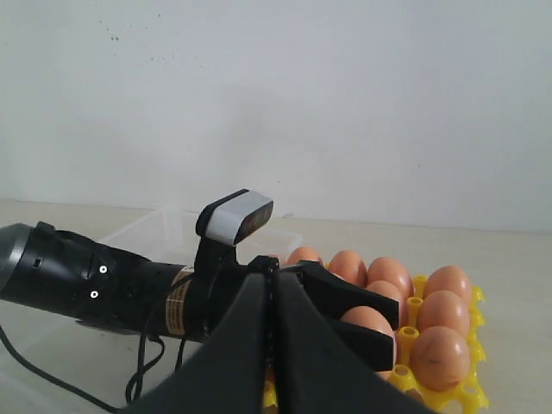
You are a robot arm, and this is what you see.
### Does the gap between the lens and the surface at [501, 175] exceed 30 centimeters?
yes

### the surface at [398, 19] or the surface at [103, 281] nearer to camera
the surface at [103, 281]

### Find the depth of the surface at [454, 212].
around 65.6 centimeters

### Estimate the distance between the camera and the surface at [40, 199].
around 88.3 centimeters

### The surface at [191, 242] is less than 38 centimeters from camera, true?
no

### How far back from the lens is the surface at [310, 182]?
around 70.0 centimeters

